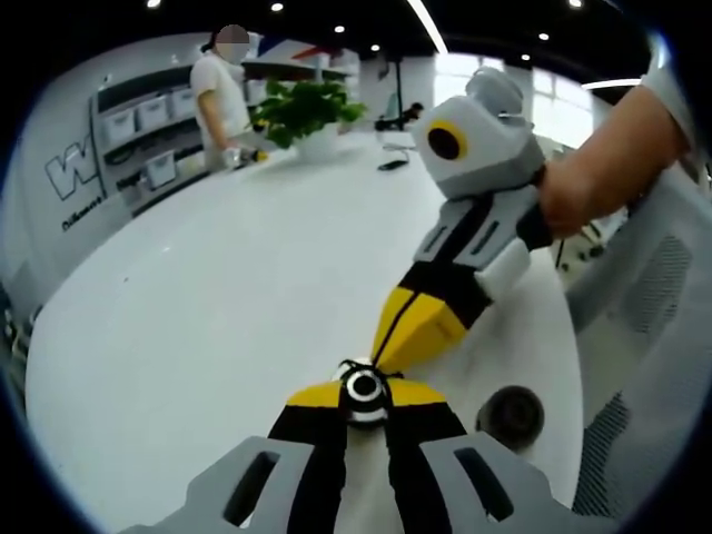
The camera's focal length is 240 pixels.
Input: Give me the direct distance from the green plant near <299, 105> to the small metal wheel near <364, 387>.
A. 33 centimeters
B. 340 centimeters
C. 72 centimeters
D. 156 centimeters
Output: C.
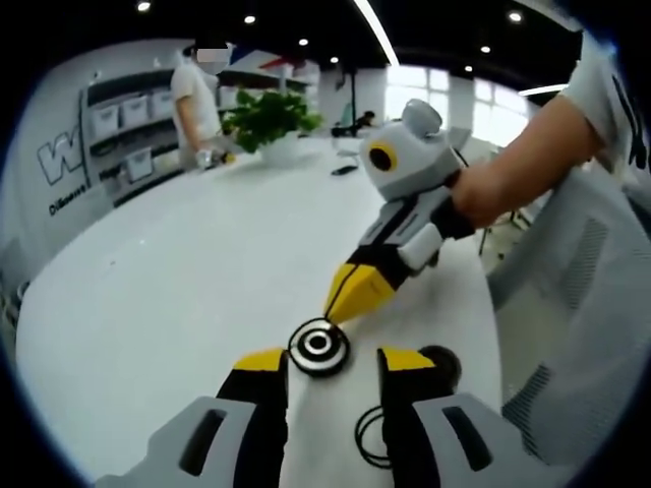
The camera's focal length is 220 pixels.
Input: Give me the direct distance from pixel <383, 73> to pixel <329, 196>.
A. 479 centimeters
B. 672 centimeters
Output: A.
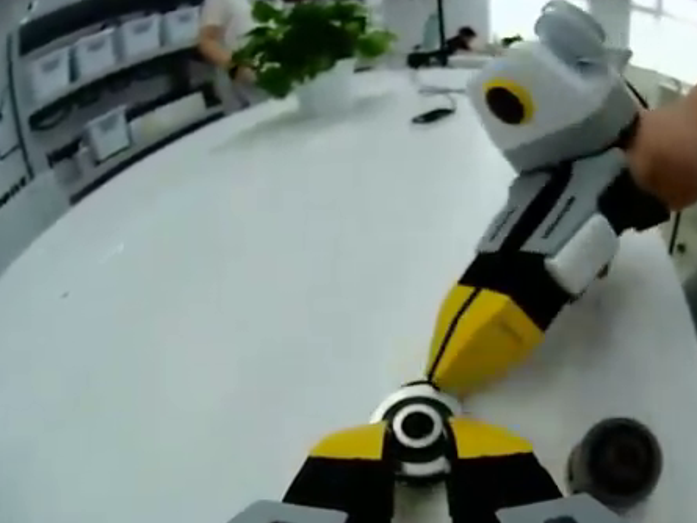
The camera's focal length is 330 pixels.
Input: Give me the direct distance from pixel <650, 49> to pixel <611, 287>.
A. 150 centimeters
B. 83 centimeters
C. 270 centimeters
D. 486 centimeters
Output: D.
